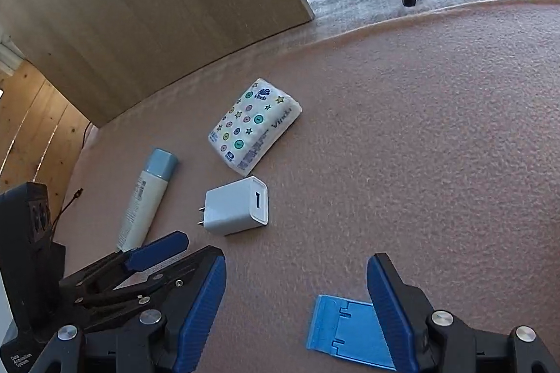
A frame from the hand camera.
Looking at the white charger, how wide is it?
(A) 38 mm (B) 20 mm (C) 5 mm (D) 10 mm

(A) 38 mm

Which is at less depth: the blue phone stand or the blue cap?
(A) the blue cap (B) the blue phone stand

(B) the blue phone stand

What's the distance from my viewpoint to the patterned tissue pack?
(A) 593 mm (B) 232 mm (C) 947 mm (D) 371 mm

(B) 232 mm

How much distance lies between the blue cap at (162, 164) and the patterned tissue pack at (255, 124), point to point?
(A) 250 mm (B) 35 mm (C) 67 mm (D) 130 mm

(D) 130 mm

